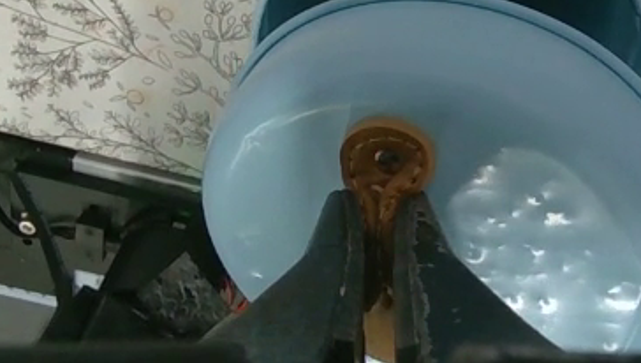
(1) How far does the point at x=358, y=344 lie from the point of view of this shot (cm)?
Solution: 7.6 cm.
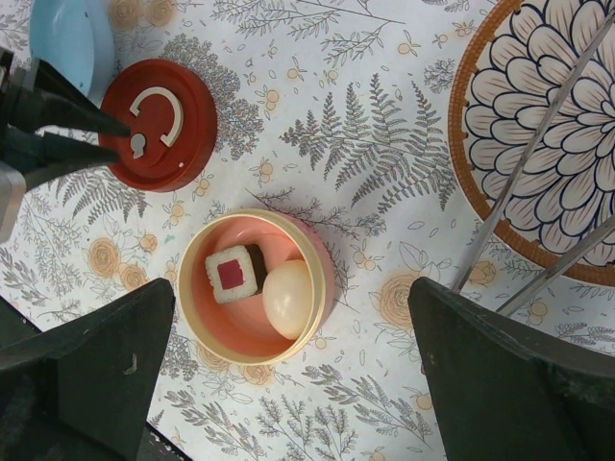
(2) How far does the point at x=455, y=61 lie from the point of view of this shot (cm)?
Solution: 30.1 cm.
